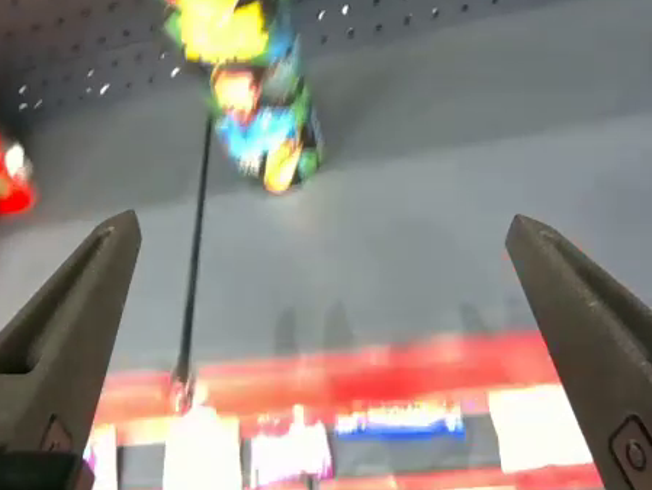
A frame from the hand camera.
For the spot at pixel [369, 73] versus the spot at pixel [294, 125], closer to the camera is the spot at pixel [294, 125].
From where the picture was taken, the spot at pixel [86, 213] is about 369 mm away.
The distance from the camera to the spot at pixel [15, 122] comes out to 467 mm.
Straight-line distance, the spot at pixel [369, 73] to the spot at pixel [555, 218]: 199 mm.
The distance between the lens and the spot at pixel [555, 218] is 290 mm.
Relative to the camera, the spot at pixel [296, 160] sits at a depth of 326 mm.
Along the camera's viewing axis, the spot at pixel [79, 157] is 416 mm out.
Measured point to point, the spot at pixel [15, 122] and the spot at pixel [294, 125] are 343 mm apart.
